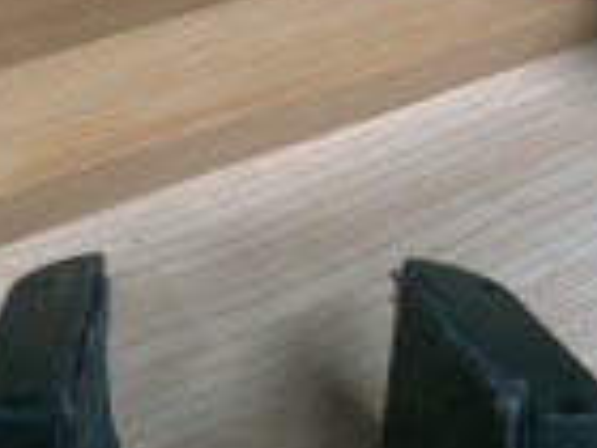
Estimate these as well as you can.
Range to the surface at (211, 270)?
A. 0.194 meters
B. 0.120 meters
B
how far away is the surface at (19, 202) from the surface at (194, 2)
A. 0.076 meters
B. 0.045 meters
B
Report the depth value at the surface at (40, 117).
A. 0.080 meters
B. 0.054 meters
C. 0.036 meters
D. 0.118 meters
D
camera to the surface at (189, 49) distance pls
A. 0.128 meters
B. 0.074 meters
A
Need depth of the surface at (373, 23) from the camera.
A. 0.136 meters
B. 0.268 meters
A
The surface at (194, 2) — depth?
A. 0.141 meters
B. 0.063 meters
C. 0.094 meters
A
